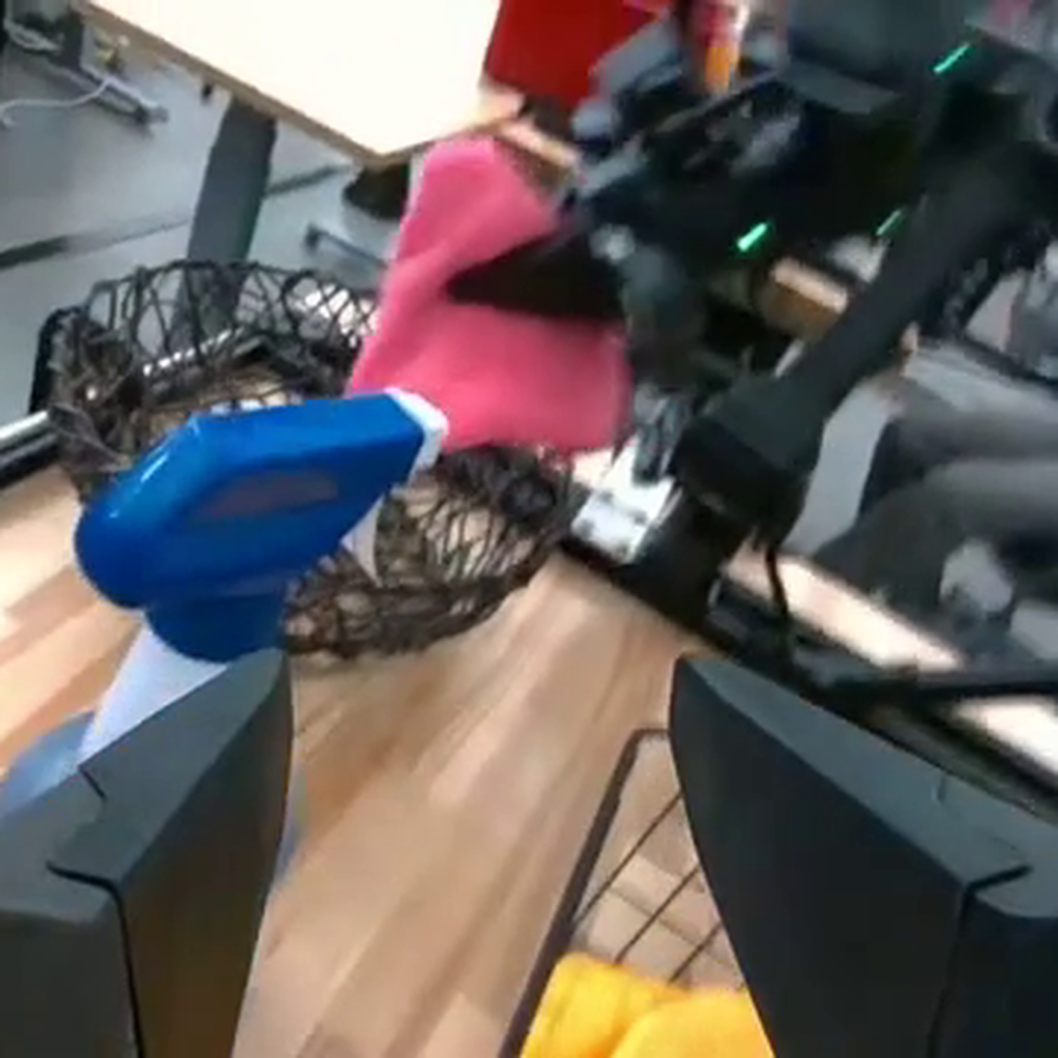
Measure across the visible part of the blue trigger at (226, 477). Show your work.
Physical size ≈ 4.6 cm
Edge pixels: (173, 434), (323, 556)
Size in the image = √((323 − 173)² + (556 − 434)²) = 193 px
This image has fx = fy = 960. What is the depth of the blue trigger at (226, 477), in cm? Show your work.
Depth = focal length × physical size / size in the image = 960 × 4.6 / 193 = 22.9 cm
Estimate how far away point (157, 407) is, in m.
0.648
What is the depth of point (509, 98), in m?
1.911
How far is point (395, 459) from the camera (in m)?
0.236
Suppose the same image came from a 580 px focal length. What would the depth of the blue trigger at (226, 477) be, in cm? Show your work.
Depth = focal length × physical size / size in the image = 580 × 4.6 / 193 = 13.8 cm
